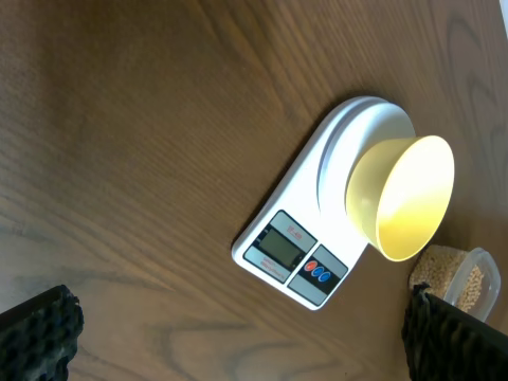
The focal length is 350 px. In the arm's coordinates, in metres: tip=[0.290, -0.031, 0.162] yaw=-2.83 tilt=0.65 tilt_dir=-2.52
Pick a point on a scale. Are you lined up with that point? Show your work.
Scale: at (301, 245)
Where the gripper would land if it went straight down: (93, 183)
Offset right in the image ~ 0.174 m
Offset up in the image ~ -0.081 m
Image right, in the arm's axes = (cos(yaw), sin(yaw)) = (cos(-2.83), sin(-2.83)) = (-0.952, -0.307)
Image up, in the arm's axes = (-sin(yaw), cos(yaw)) = (0.307, -0.952)
Move = offset right * image right + offset up * image up = 0.174 * (-0.952, -0.307) + (-0.081) * (0.307, -0.952) = (-0.191, 0.024) m
New position = tip + move = (0.290, -0.031) + (-0.191, 0.024) = (0.099, -0.007) m
Distance to move = sqrt((-0.191)**2 + 0.024**2) = 0.193 m
Lined up (within 0.02 m)? 0.193 >= 0.02, so no
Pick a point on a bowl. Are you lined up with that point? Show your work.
Bowl: at (404, 215)
Where the gripper would land if it went straight down: (93, 183)
Offset right in the image ~ 0.290 m
Offset up in the image ~ -0.063 m
Image right, in the arm's axes = (cos(yaw), sin(yaw)) = (cos(-2.83), sin(-2.83)) = (-0.952, -0.307)
Image up, in the arm's axes = (-sin(yaw), cos(yaw)) = (0.307, -0.952)
Move = offset right * image right + offset up * image up = 0.290 * (-0.952, -0.307) + (-0.063) * (0.307, -0.952) = (-0.295, -0.029) m
New position = tip + move = (0.290, -0.031) + (-0.295, -0.029) = (-0.005, -0.060) m
Distance to move = sqrt((-0.295)**2 + (-0.029)**2) = 0.296 m
Lined up (within 0.02 m)? 0.296 >= 0.02, so no
